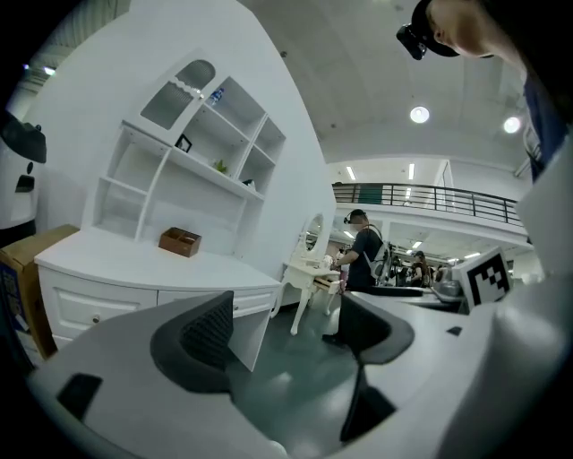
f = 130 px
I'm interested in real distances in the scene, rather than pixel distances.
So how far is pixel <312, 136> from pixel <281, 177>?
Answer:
1.0 m.
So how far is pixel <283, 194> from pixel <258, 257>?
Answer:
0.7 m.
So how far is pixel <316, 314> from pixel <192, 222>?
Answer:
2.2 m.
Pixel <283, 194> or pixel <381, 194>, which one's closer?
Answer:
Pixel <283, 194>.
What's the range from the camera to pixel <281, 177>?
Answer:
1.4 m.
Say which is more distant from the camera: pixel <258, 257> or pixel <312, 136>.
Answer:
Pixel <312, 136>.
